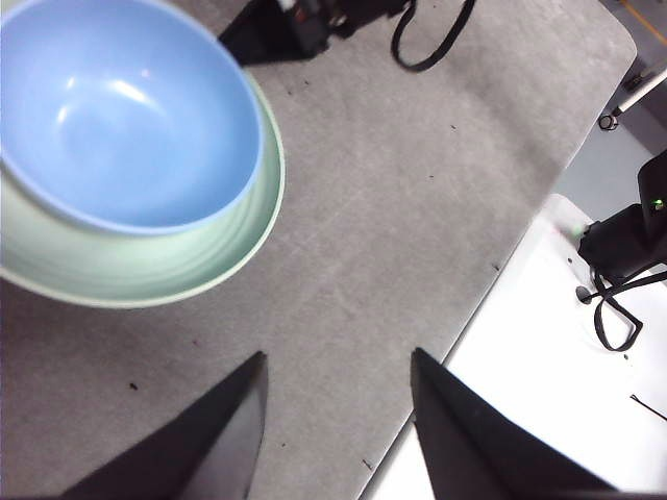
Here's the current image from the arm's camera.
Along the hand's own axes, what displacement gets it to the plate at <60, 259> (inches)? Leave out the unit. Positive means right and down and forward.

-6.0, 0.9, 5.2

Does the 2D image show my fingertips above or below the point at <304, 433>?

above

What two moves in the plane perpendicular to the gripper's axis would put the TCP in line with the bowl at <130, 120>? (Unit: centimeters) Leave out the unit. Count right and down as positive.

-13.2, -4.3

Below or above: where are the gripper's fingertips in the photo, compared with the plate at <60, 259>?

below

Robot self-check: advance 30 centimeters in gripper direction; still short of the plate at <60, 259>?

no

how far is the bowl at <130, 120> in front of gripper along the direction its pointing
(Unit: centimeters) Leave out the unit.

20.0

